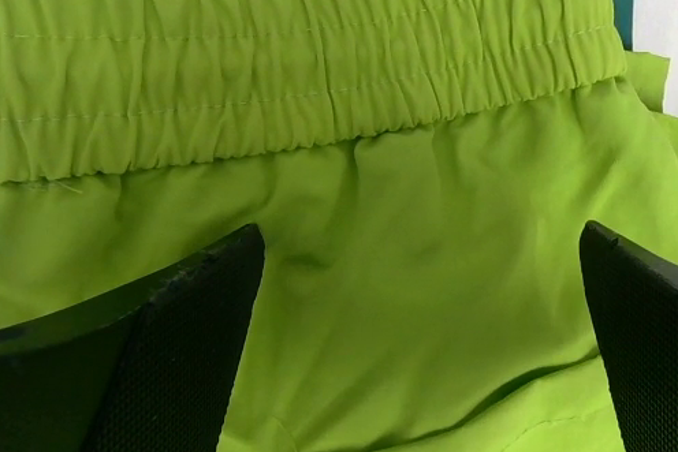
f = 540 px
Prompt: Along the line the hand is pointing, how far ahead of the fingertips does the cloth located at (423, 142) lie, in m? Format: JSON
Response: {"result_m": 0.024}

